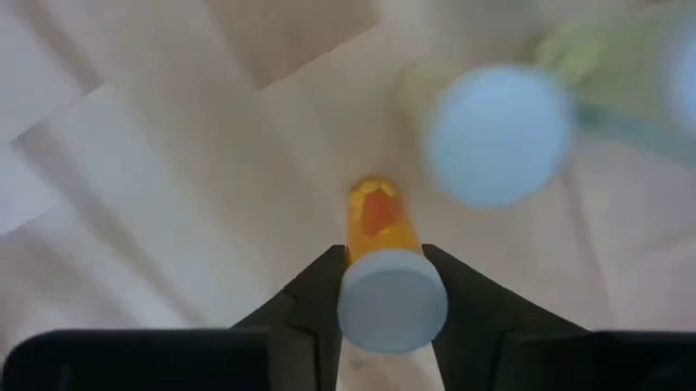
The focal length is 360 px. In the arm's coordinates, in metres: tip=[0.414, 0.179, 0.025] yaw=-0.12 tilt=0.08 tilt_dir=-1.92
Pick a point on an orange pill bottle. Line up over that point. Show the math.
Orange pill bottle: at (383, 234)
Going straight down, the gripper lands at: (385, 257)
Error right in the image ≈ -0.002 m
Error up in the image ≈ 0.016 m
Image right, in the arm's axes = (cos(yaw), sin(yaw)) = (cos(-0.12), sin(-0.12)) = (0.993, -0.120)
Image up, in the arm's axes = (-sin(yaw), cos(yaw)) = (0.120, 0.993)
Move = error right * image right + error up * image up = -0.002 * (0.993, -0.120) + 0.016 * (0.120, 0.993) = (0.000, 0.016) m
New position = tip + move = (0.414, 0.179) + (0.000, 0.016) = (0.414, 0.195) m
Length of the move = sqrt(0.000^2 + 0.016^2) = 0.016 m
Lined up already (within 0.02 m)? 0.016 < 0.02, so yes
